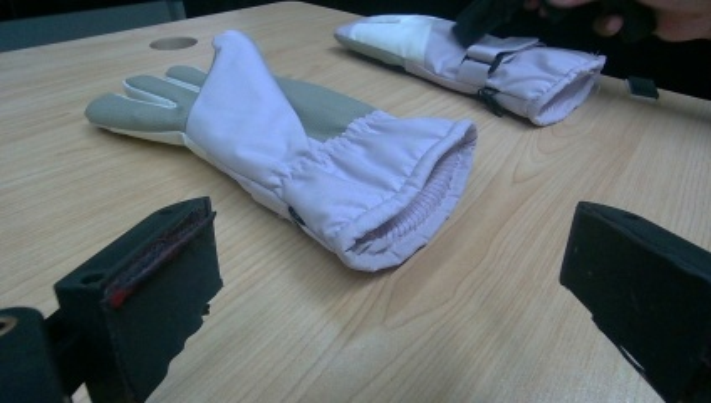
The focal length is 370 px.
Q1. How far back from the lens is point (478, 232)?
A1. Approx. 184 millimeters.

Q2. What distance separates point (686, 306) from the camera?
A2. Approx. 62 millimeters.

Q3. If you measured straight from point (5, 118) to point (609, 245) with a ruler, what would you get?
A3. Approx. 363 millimeters.

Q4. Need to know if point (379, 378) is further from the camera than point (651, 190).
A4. No.

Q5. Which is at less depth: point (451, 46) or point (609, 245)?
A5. Point (609, 245).

